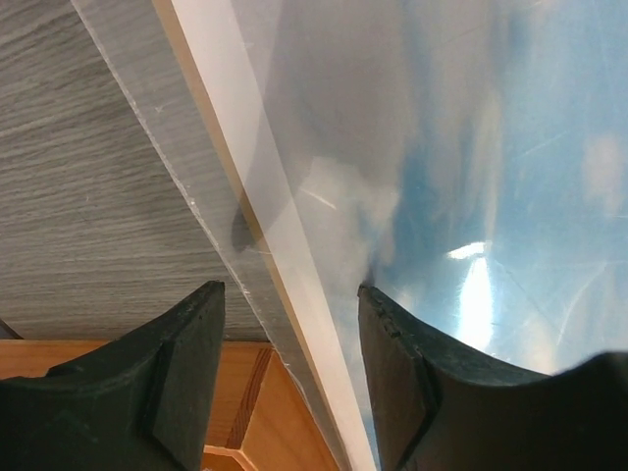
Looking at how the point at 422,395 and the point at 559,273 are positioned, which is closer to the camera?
the point at 422,395

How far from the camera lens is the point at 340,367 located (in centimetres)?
19.2

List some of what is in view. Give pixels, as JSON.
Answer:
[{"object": "clear pane", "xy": [206, 226]}]

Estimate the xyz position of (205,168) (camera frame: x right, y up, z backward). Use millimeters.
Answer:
(-34, 21, -133)

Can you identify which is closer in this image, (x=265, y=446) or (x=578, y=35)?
(x=578, y=35)

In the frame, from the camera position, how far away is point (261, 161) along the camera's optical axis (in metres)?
0.126

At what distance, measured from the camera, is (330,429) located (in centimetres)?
23.4

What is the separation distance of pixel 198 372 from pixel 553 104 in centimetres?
10.9

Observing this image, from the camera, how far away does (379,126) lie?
0.363 ft

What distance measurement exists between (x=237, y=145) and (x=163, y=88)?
2.6 cm

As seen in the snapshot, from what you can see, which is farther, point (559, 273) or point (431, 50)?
point (559, 273)

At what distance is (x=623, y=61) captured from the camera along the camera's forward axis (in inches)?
3.57

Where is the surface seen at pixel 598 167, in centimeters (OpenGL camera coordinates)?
(7.0, 1.7, -10.6)

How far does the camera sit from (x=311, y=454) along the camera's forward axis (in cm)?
21.8

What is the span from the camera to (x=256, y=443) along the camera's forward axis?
16.7 cm

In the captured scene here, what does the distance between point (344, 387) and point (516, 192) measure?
0.127 metres

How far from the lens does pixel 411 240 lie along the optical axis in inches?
5.27

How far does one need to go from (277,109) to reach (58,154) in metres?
0.084
